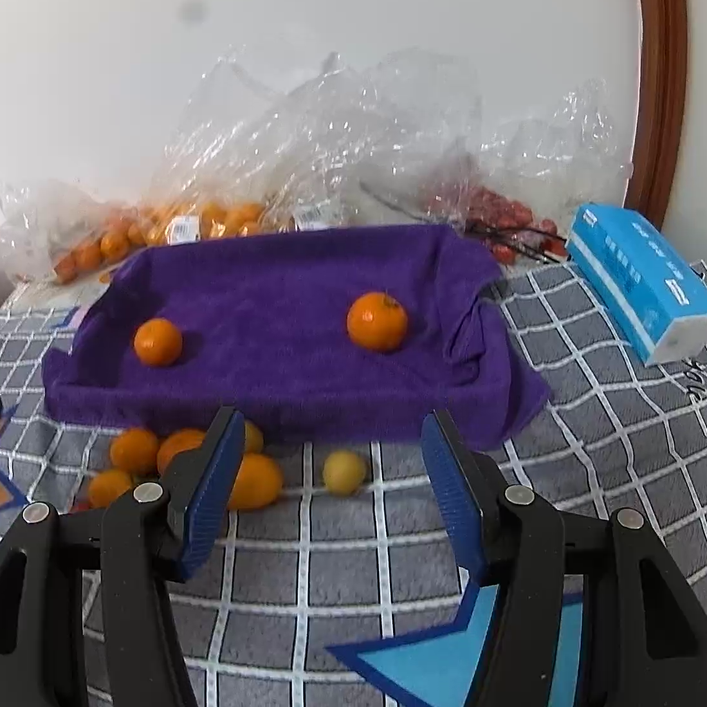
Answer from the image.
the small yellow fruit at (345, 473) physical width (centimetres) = 2.7
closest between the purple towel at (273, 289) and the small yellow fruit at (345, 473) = small yellow fruit
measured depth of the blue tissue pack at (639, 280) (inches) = 9.6
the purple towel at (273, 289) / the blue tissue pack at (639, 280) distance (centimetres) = 32.4
